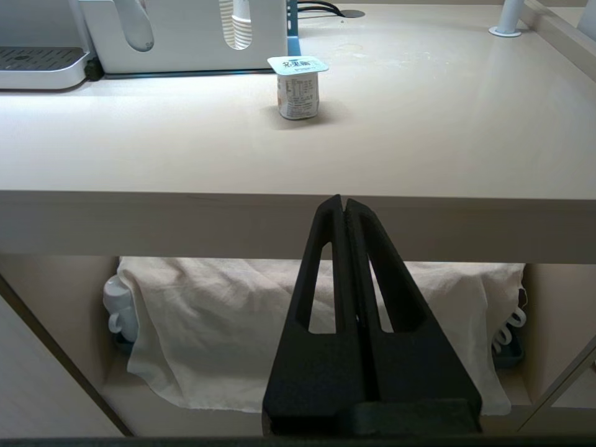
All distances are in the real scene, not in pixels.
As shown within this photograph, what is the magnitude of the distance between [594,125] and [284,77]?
0.384 m

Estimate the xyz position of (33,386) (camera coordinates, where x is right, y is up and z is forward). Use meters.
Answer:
(-0.461, -0.284, 0.707)

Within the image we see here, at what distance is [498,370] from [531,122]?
19.60 inches

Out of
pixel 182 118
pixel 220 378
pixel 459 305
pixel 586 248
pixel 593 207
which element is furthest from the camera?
pixel 220 378

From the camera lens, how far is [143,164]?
0.439 m

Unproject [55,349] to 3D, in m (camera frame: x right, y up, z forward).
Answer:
(-0.379, -0.197, 0.635)

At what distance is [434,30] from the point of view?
2.467 feet

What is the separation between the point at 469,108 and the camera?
0.520 meters

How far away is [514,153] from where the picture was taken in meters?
0.441

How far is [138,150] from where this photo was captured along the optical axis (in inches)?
18.14

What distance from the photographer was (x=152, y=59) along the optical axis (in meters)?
0.600

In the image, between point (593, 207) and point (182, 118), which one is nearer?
point (593, 207)

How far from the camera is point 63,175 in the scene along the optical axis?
429mm

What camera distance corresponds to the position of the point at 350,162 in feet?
1.422

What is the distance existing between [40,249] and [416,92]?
0.522 m

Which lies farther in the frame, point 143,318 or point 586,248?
point 143,318

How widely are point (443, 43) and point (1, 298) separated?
0.780 meters

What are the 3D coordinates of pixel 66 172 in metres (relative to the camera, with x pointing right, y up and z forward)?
(-0.244, 0.053, 0.430)

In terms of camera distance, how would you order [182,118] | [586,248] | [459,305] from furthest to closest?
[459,305] → [182,118] → [586,248]

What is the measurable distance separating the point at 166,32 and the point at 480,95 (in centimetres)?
44.8

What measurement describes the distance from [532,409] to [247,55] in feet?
2.617

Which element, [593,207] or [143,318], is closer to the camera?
[593,207]

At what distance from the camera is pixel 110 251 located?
47.0 cm
